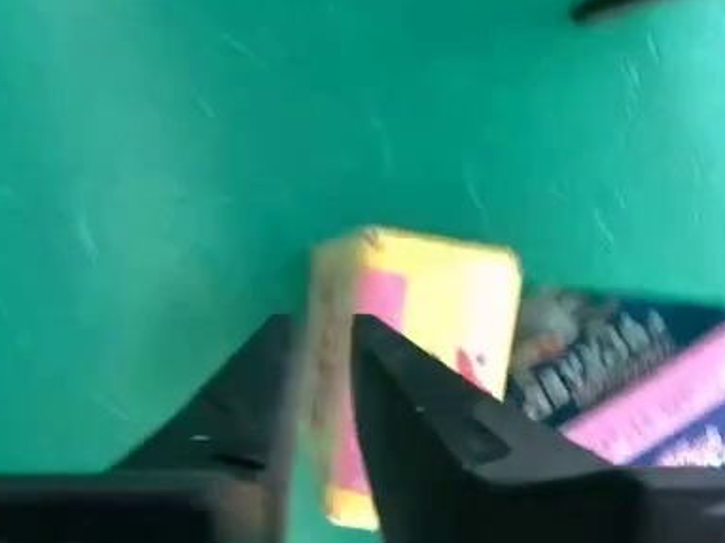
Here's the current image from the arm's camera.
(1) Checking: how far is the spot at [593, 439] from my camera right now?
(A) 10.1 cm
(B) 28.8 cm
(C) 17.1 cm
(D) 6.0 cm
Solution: (C)
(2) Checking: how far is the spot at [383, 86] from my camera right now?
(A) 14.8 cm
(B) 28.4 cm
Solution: (B)
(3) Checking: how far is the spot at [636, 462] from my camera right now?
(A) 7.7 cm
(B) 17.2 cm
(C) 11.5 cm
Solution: (B)
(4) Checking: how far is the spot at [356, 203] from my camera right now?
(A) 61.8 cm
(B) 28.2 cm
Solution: (B)
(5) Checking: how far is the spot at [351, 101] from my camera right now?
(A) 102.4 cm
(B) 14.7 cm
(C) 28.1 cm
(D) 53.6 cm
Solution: (C)
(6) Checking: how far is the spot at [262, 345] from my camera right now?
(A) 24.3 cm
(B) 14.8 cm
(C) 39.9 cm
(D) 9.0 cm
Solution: (D)
